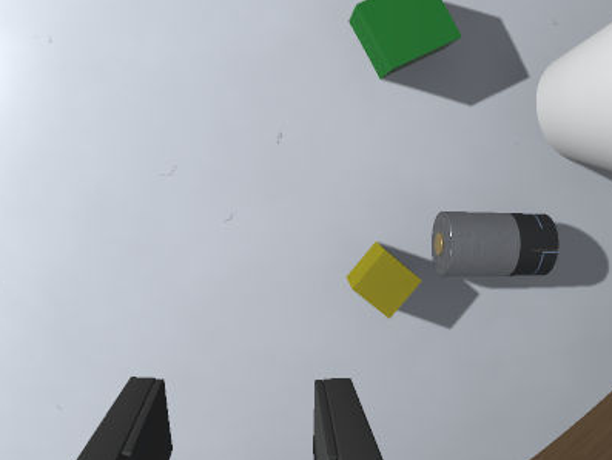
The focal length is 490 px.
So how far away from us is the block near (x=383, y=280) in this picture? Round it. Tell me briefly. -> Roughly 23 cm from the viewpoint.
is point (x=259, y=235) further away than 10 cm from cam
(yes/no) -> Yes
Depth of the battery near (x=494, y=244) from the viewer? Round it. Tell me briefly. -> Approximately 22 cm.
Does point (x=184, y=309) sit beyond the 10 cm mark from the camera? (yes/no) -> Yes
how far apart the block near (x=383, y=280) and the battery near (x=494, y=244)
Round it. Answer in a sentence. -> They're about 6 cm apart.
